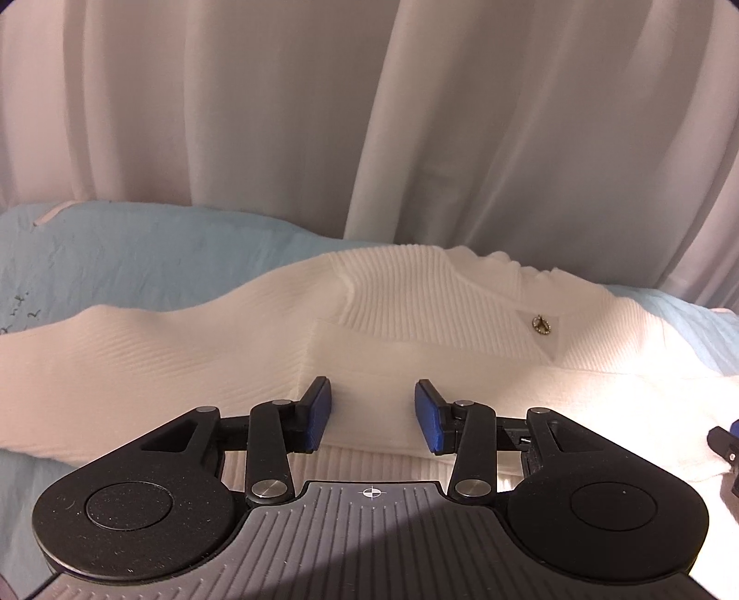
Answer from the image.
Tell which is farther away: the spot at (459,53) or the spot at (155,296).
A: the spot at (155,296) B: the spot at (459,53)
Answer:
B
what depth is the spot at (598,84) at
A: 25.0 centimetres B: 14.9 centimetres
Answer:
A
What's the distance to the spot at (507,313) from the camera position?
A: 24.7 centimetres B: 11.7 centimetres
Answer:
A
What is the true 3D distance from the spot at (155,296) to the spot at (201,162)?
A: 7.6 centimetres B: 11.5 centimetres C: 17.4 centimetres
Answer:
C
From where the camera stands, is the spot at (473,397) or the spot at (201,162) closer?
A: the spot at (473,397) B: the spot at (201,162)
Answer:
A
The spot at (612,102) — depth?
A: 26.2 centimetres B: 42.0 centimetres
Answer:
A
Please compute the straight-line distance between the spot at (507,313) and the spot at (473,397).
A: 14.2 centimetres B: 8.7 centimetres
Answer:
B
